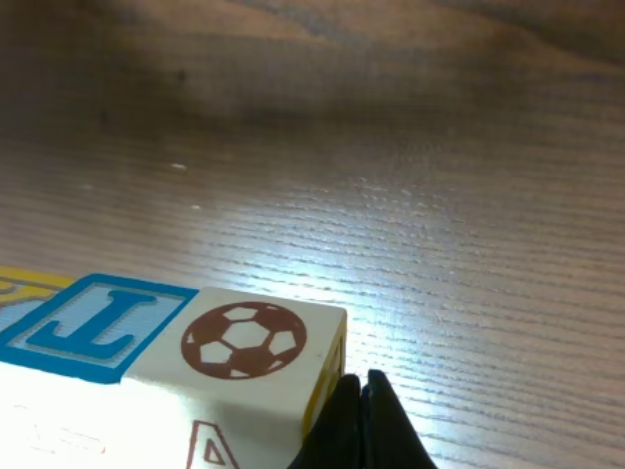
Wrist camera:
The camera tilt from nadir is 17°.
